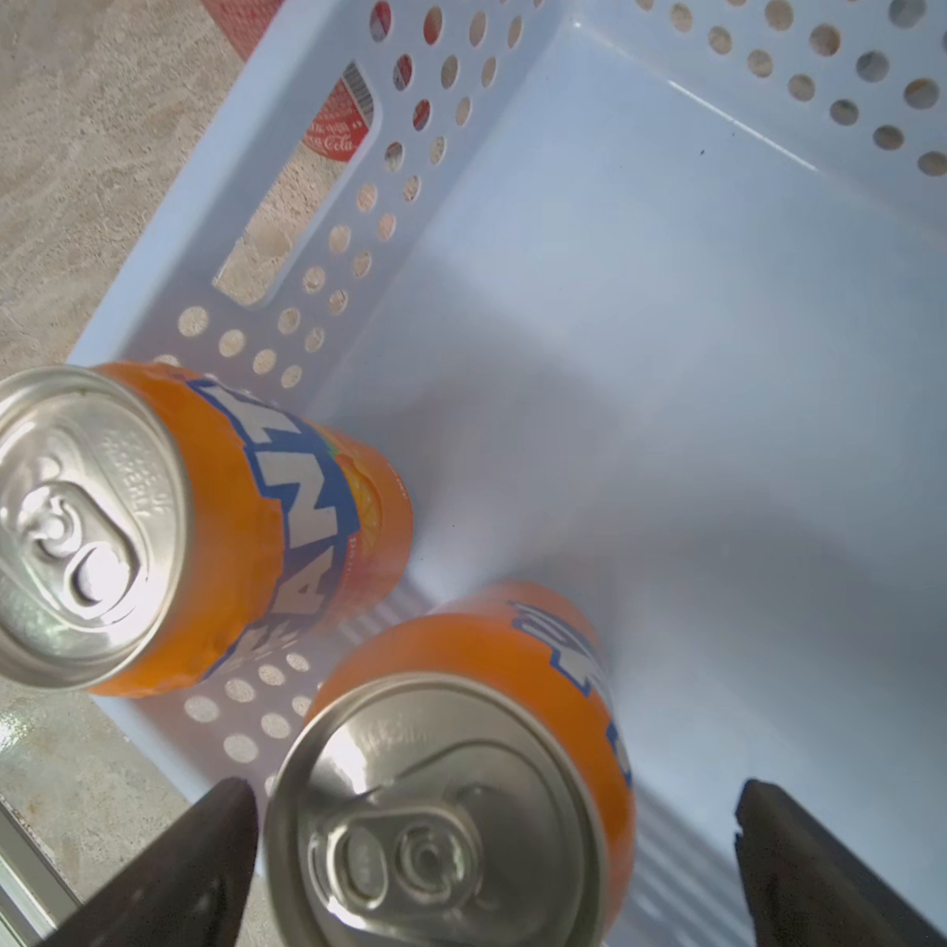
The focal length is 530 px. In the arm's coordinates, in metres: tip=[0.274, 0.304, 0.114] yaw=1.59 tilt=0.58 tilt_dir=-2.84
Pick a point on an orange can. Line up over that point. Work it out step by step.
Orange can: pixel (415, 810)
Where the gripper would land: (497, 805)
Gap right in the image ~ -0.011 m
Gap up in the image ~ 0.004 m
Image right, in the arm's axes = (cos(yaw), sin(yaw)) = (cos(1.59), sin(1.59)) = (-0.019, 1.000)
Image up, in the arm's axes = (-sin(yaw), cos(yaw)) = (-1.000, -0.019)
Move = gap right * image right + gap up * image up = -0.011 * (-0.019, 1.000) + 0.004 * (-1.000, -0.019) = (-0.004, -0.011) m
Target = tip + move = (0.274, 0.304) + (-0.004, -0.011) = (0.270, 0.293) m
Length of the move = sqrt((-0.004)**2 + (-0.011)**2) = 0.012 m
Lined up to begin with (within 0.02 m)? 0.012 < 0.02, so yes
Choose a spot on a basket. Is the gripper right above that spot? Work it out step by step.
Basket: pixel (783, 313)
Where the gripper would land: (497, 805)
Gap right in the image ~ 0.082 m
Gap up in the image ~ 0.119 m
Image right, in the arm's axes = (cos(yaw), sin(yaw)) = (cos(1.59), sin(1.59)) = (-0.019, 1.000)
Image up, in the arm's axes = (-sin(yaw), cos(yaw)) = (-1.000, -0.019)
Move = gap right * image right + gap up * image up = 0.082 * (-0.019, 1.000) + 0.119 * (-1.000, -0.019) = (-0.121, 0.080) m
Target = tip + move = (0.274, 0.304) + (-0.121, 0.080) = (0.153, 0.384) m
Length of the move = sqrt((-0.121)**2 + 0.080**2) = 0.145 m
Lined up (within 0.02 m)? 0.145 >= 0.02, so no
